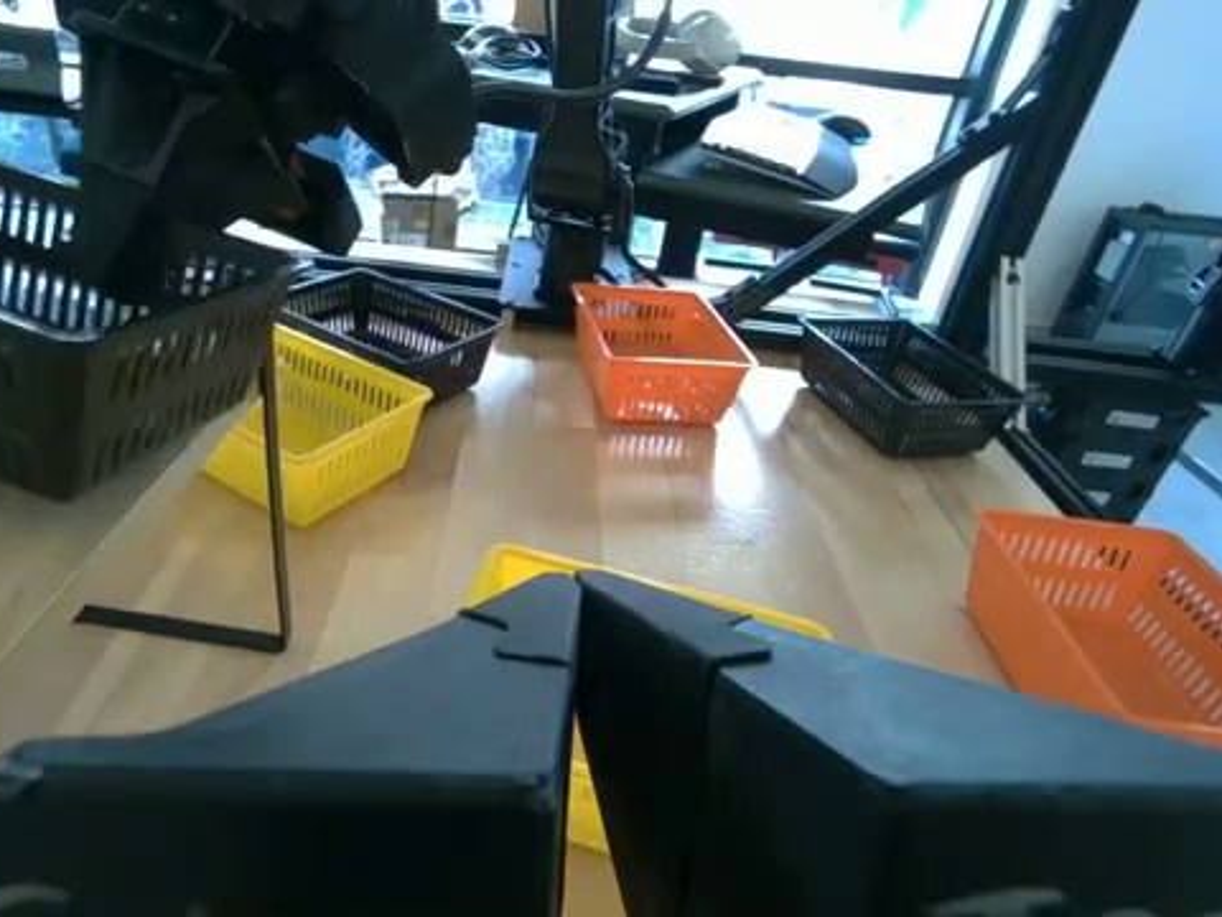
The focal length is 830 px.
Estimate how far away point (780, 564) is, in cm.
50.6
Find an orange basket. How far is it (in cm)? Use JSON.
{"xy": [1121, 627], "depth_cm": 47.5}
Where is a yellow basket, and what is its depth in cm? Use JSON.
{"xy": [334, 449], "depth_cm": 47.0}
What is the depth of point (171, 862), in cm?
3.9
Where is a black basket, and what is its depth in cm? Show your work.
Pixel: (963, 408)
Opposite edges: (804, 325), (987, 445)
Size in pixels = √((987 - 804)² + (445 - 325)²) = 219 px
Real size ≈ 17.4 cm
Depth = focal length × real size / size in pixels = 830 × 17.4 / 219 = 65.9 cm
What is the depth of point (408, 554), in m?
0.48
